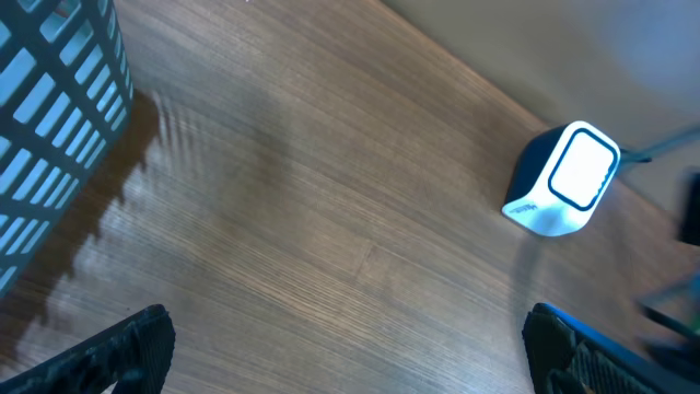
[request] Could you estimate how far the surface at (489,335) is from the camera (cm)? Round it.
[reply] 42 cm
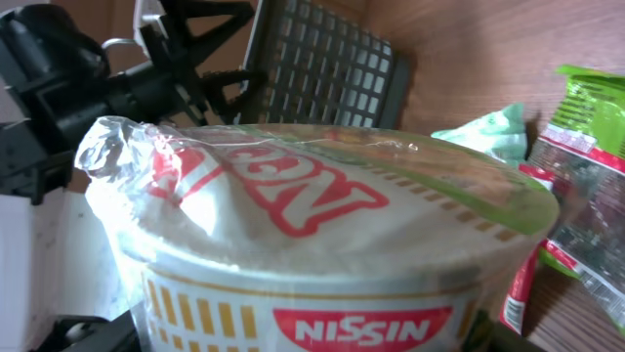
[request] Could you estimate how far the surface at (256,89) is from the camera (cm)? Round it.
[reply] 38 cm
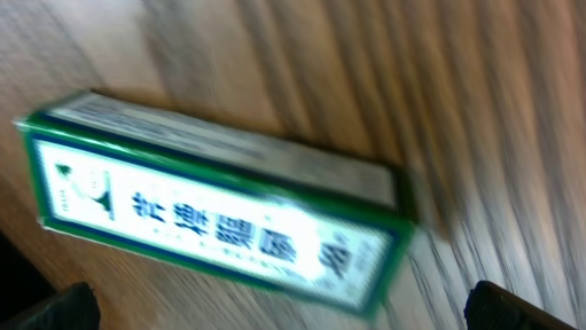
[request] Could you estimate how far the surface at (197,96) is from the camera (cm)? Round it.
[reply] 10 cm
